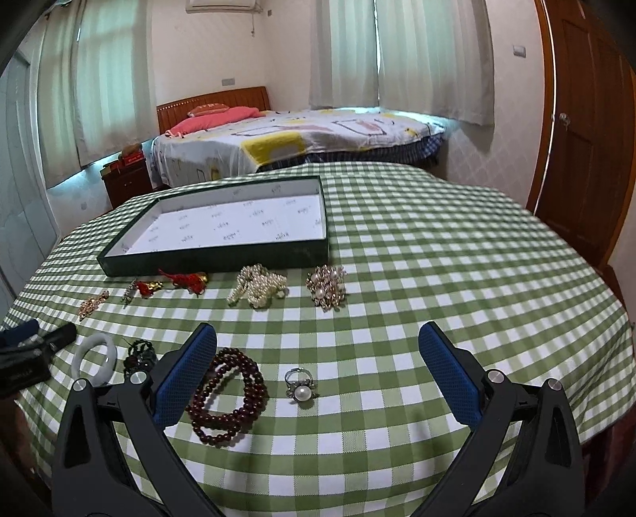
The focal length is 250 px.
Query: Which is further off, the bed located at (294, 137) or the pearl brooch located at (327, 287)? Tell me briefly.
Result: It's the bed.
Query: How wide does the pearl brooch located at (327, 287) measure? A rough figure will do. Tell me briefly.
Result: Looks like 36 mm.
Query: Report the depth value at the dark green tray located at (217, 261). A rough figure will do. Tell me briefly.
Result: About 251 mm.
